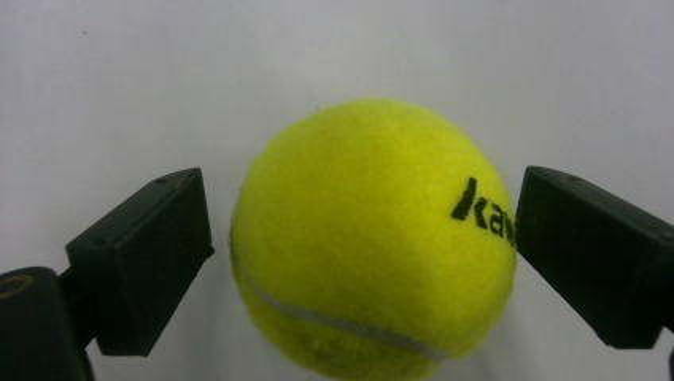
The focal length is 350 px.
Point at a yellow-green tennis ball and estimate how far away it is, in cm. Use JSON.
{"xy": [372, 246], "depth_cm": 6.3}
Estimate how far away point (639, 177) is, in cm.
12.2
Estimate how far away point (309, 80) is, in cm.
12.6
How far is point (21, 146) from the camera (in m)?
0.12
